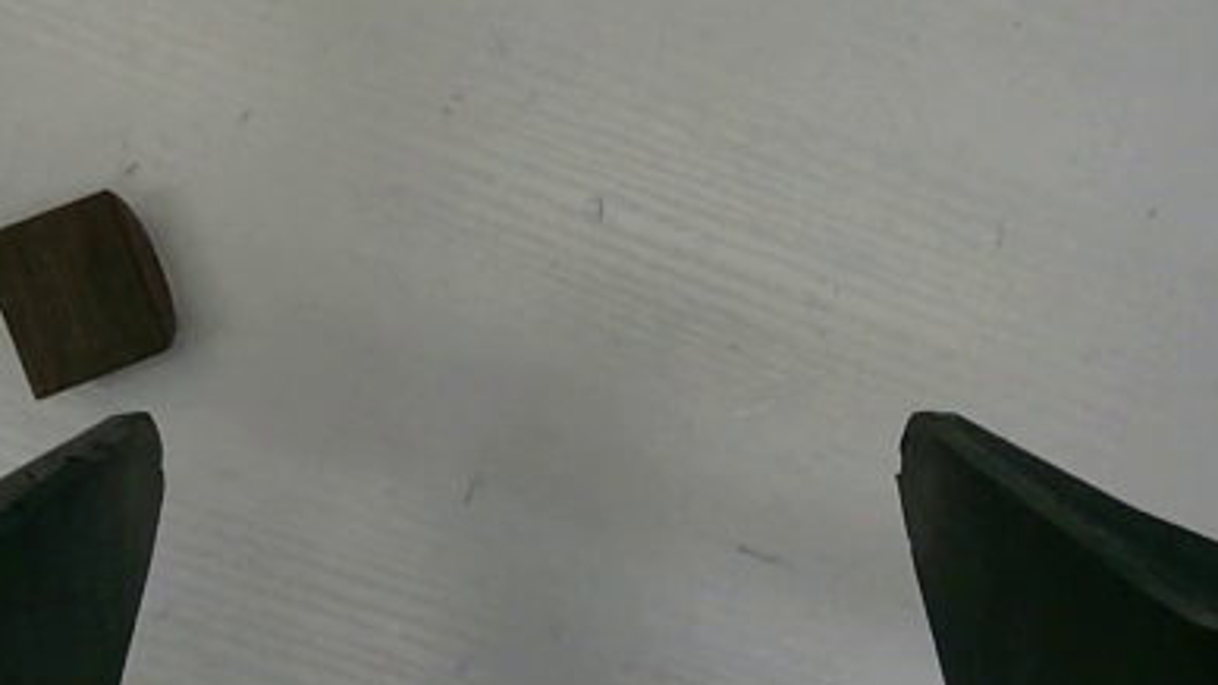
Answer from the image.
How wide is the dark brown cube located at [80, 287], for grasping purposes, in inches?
About 1.3 inches.
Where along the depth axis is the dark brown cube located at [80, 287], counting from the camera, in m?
About 0.247 meters.
